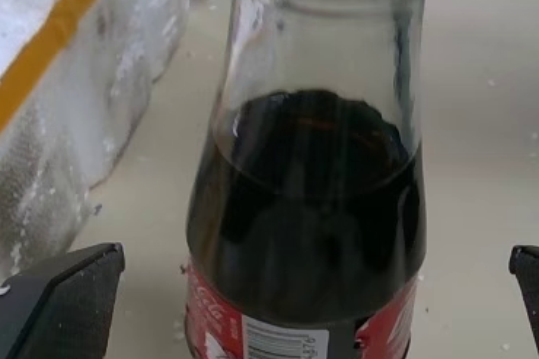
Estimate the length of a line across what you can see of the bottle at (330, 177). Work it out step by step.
True size ~ 4.8 cm
Opposite edges: (200, 165), (423, 186)
Size in pixels = sqrt((423 - 200)**2 + (186 - 165)**2) = 224 px
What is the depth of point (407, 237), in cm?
12.3
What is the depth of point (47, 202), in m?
0.231
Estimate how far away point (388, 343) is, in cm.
13.7
